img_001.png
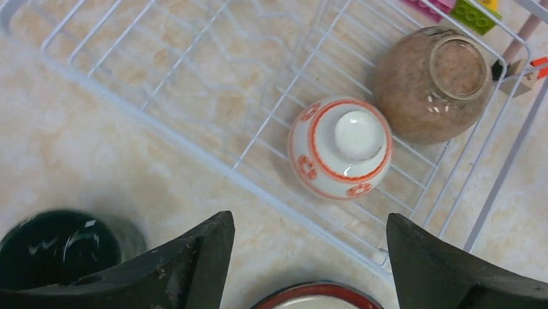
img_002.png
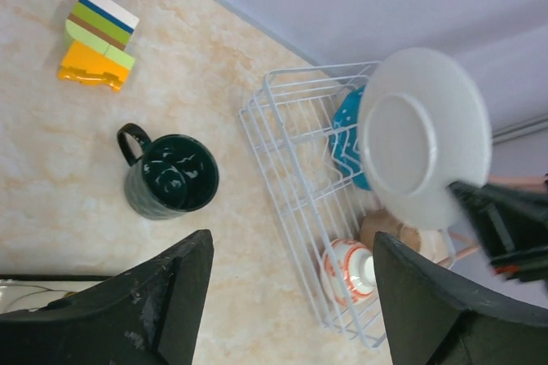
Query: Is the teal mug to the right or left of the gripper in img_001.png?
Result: left
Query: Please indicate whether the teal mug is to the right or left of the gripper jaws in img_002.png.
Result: left
